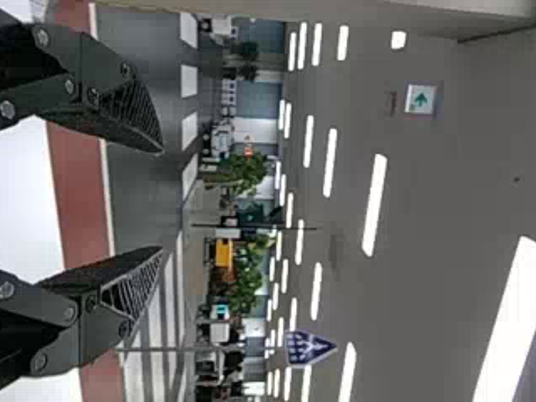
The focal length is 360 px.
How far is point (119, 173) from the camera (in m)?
3.38
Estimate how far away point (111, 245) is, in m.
3.22
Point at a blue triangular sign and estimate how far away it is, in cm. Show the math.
Location: (309, 347)
Opposite edges: (285, 350), (335, 350)
Size in the image = 335 − 285 = 50 px
Physical size ≈ 46.5 cm
Depth = focal length × physical size ÷ size in the image = 360 × 46.5 ÷ 50 = 334.8 cm
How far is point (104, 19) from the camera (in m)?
2.87
